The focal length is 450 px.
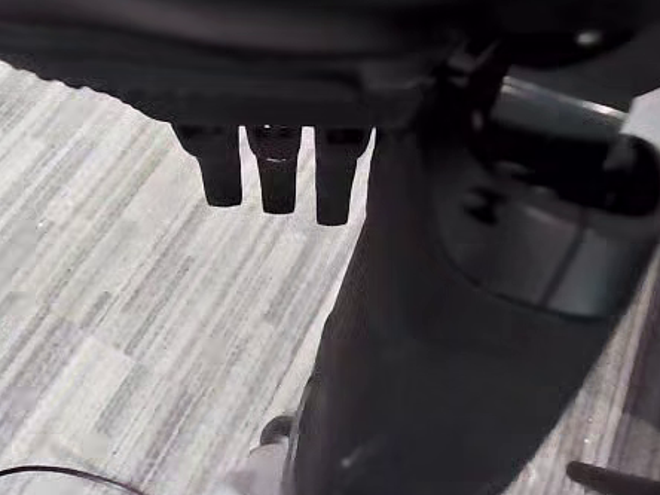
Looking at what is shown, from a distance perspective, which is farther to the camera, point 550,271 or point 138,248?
point 138,248

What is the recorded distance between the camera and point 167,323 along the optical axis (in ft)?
2.214

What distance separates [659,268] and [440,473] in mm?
766

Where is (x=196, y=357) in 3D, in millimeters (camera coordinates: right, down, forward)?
(-194, 161, 660)

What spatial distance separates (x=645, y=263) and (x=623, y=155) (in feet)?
0.052

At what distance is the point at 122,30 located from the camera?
0.052 meters

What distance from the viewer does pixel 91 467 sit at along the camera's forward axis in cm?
60.9

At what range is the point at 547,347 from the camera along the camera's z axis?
2.85 inches

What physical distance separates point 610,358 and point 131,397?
0.681 metres

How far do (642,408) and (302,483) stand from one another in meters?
0.685

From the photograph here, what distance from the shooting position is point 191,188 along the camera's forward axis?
0.748m

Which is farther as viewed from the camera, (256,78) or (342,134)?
(342,134)

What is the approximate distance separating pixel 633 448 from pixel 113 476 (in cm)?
69.7

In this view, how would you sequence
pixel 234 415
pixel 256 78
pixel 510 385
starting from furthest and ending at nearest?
pixel 234 415 > pixel 510 385 > pixel 256 78

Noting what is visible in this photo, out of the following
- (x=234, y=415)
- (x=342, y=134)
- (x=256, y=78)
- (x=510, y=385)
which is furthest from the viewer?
(x=234, y=415)

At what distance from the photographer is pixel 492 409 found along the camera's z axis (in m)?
0.086

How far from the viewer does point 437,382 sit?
0.282 feet

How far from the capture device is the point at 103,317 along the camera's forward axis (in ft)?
2.216

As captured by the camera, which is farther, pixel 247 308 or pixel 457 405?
pixel 247 308

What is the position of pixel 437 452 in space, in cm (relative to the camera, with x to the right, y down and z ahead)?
(2.3, 4.5, 10.0)

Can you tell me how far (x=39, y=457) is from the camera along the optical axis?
61.0 cm

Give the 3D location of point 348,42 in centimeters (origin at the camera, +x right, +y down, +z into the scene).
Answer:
(0.2, -2.3, 5.1)

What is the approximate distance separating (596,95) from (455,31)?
0.021m
